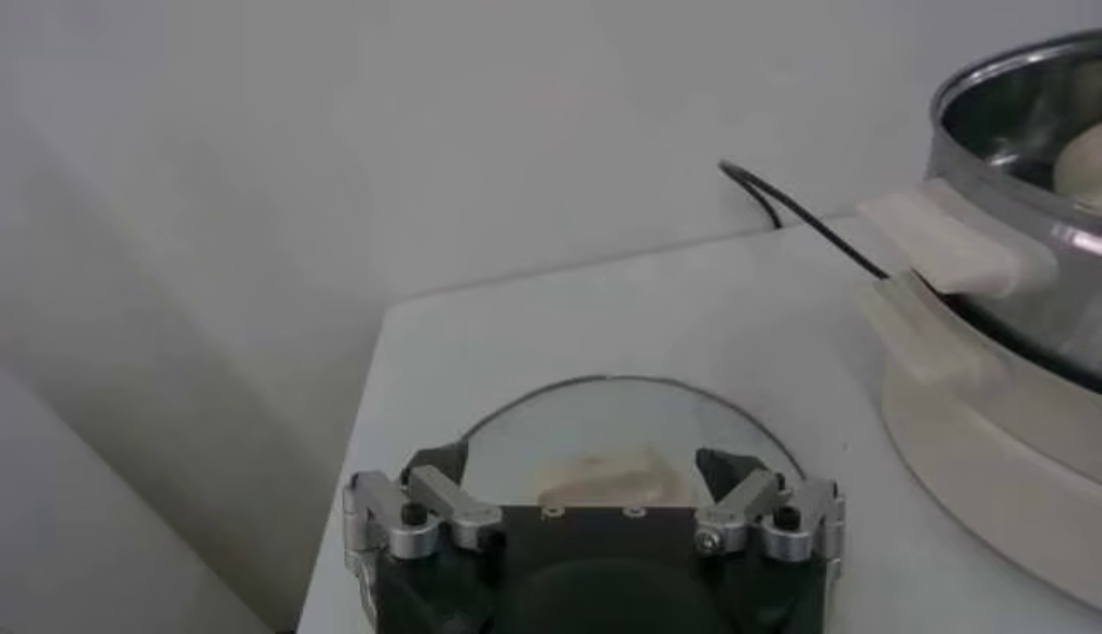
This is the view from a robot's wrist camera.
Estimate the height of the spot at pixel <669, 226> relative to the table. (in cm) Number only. 2.4
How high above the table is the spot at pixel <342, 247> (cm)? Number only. 7.6
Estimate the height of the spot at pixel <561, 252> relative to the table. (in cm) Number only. 1.9
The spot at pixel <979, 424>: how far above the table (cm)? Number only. 7.7
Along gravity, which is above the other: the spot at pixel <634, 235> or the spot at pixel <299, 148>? spot at pixel <299, 148>
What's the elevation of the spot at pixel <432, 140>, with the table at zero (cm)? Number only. 16.5
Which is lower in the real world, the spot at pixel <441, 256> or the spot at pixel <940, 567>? spot at pixel <940, 567>
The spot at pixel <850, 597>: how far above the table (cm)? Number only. 0.0
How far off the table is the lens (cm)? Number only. 34.4
